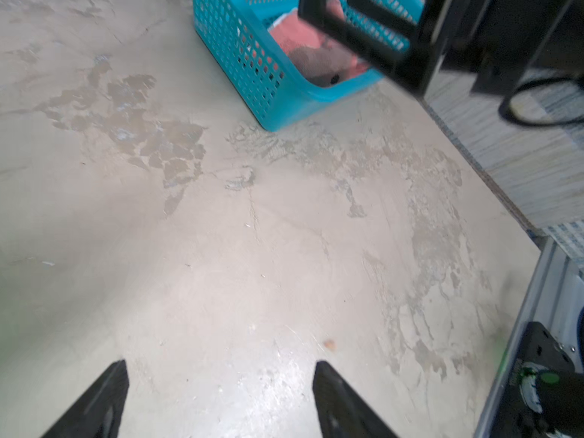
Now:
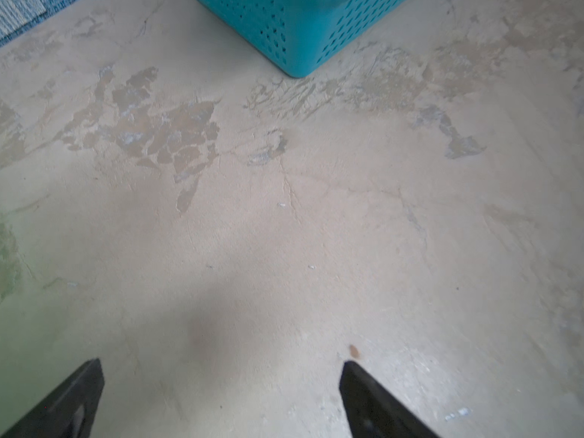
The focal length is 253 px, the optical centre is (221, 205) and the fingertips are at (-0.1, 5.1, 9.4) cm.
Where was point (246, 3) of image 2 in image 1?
[242, 58]
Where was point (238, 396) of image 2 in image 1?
[202, 371]
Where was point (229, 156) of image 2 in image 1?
[211, 176]
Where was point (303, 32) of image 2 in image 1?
[285, 105]
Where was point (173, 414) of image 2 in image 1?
[146, 387]
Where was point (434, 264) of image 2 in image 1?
[334, 283]
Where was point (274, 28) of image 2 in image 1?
[263, 91]
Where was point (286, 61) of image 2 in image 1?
[264, 117]
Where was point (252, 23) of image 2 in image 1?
[244, 76]
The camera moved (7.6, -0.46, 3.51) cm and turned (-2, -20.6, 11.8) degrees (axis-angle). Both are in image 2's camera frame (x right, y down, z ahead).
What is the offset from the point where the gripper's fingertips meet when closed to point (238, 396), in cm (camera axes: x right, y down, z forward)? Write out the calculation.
Match in image 1: (202, 371)
Lens distortion: small
Without the rotation = (202, 371) rotated by (2, 20.6, -11.8) degrees = (330, 359)
Parallax in x = 330 - 238 = 92 px
Pixels from centre = 330 - 221 = 109 px
Depth = (focal length * move right - pixels from centre * move ahead) / parallax = (253 * 7.6 - 109 * 3.51) / 92 = (1922.8 - 382.59) / 92 = 1540.21 / 92 = 16.7 cm
Right of the camera ≈ 1.2 cm
Down from the camera ≈ 11.9 cm
From the fingertips = (right, down, depth) - fingertips = (1.2, 11.9, 16.7) - (-0.1, 5.1, 9.4) = (1.3, 6.8, 7.3) cm
Between the fingers? no
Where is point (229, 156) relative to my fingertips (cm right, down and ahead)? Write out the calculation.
Match in image 1: (211, 176)
Lens distortion: small
Without the rotation = (211, 176) rotated by (2, 20.6, -11.8) degrees = (297, 158)
Parallax in x = 297 - 229 = 68 px
Pixels from centre = 297 - 221 = 76 px
Depth = (focal length * move right - pixels from centre * move ahead) / parallax = (253 * 7.6 - 76 * 3.51) / 68 = (1922.8 - 266.76) / 68 = 1656.04 / 68 = 24.4 cm
Right of the camera ≈ 0.7 cm
Down from the camera ≈ -4.4 cm
From the fingertips = (right, down, depth) - fingertips = (0.7, -4.4, 24.4) - (-0.1, 5.1, 9.4) = (0.8, -9.5, 15.0) cm
Between the fingers? no
